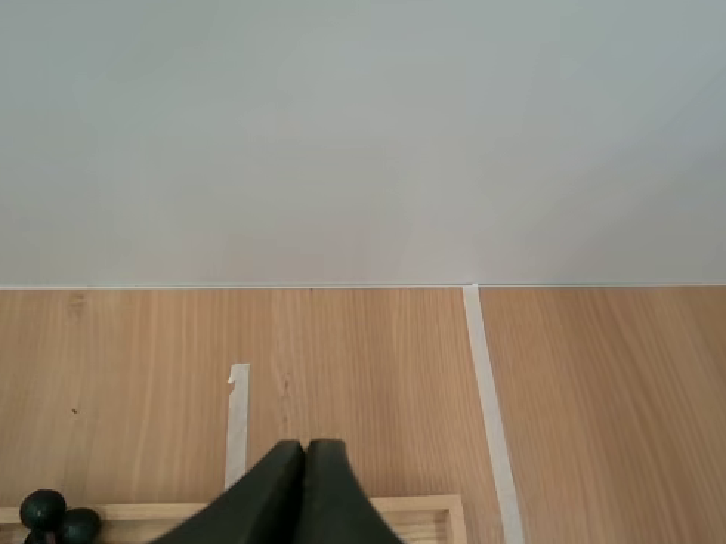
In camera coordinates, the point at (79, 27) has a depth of 238mm.
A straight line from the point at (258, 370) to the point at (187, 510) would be 102mm long.
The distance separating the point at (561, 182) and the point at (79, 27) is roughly 255mm.
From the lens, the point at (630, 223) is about 375mm away.
